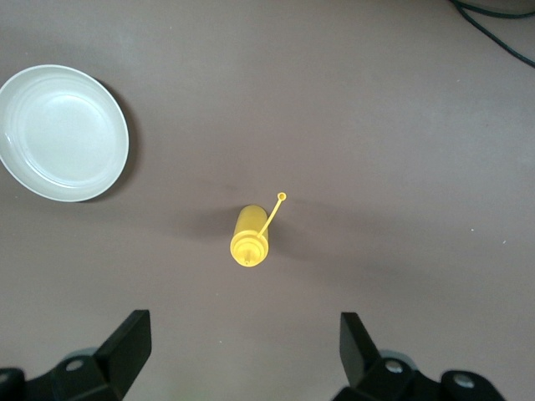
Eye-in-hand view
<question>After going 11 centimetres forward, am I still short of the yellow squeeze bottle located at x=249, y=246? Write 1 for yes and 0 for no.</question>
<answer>1</answer>
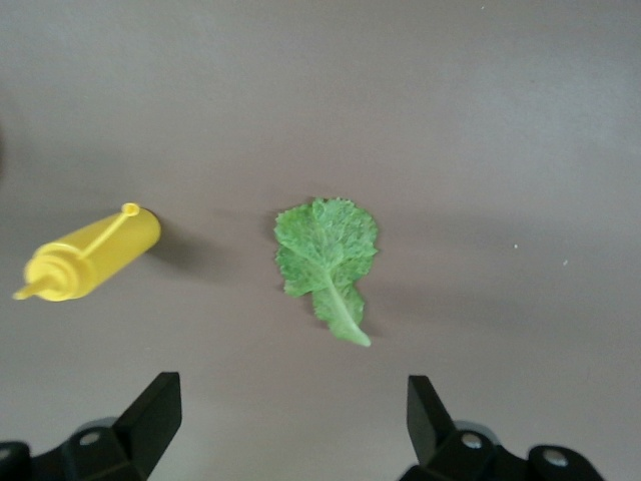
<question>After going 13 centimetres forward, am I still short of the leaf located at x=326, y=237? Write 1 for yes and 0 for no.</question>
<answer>1</answer>
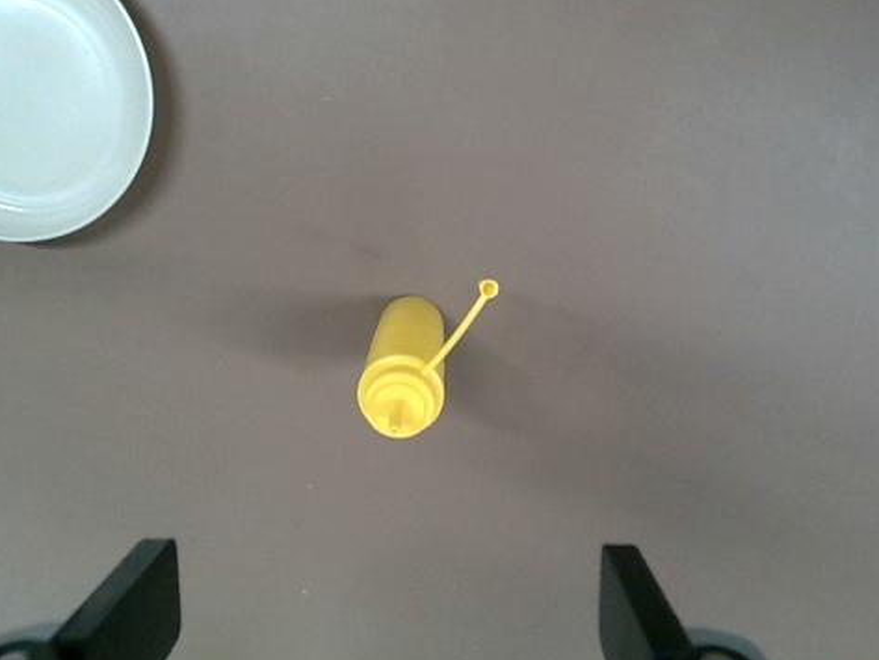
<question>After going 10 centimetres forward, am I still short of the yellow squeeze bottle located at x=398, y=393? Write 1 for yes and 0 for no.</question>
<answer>1</answer>
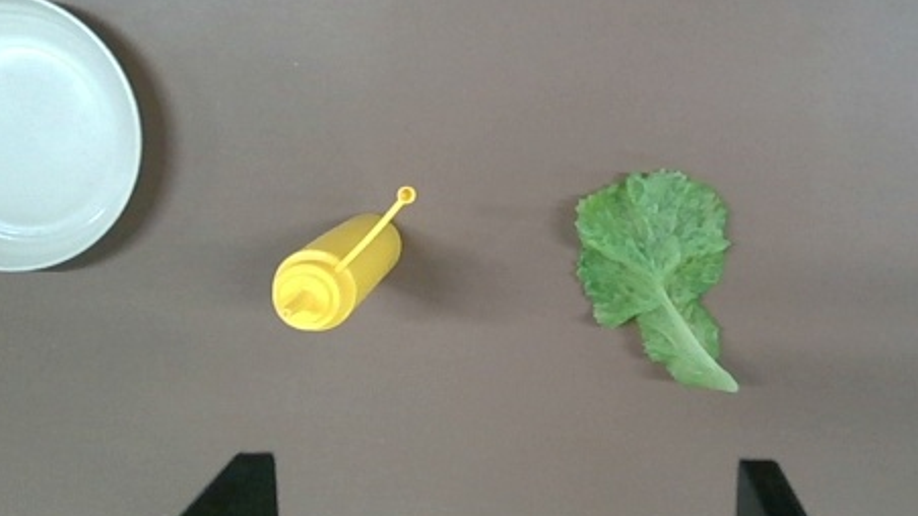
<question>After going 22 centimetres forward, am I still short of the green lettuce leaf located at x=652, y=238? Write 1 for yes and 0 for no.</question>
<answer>1</answer>
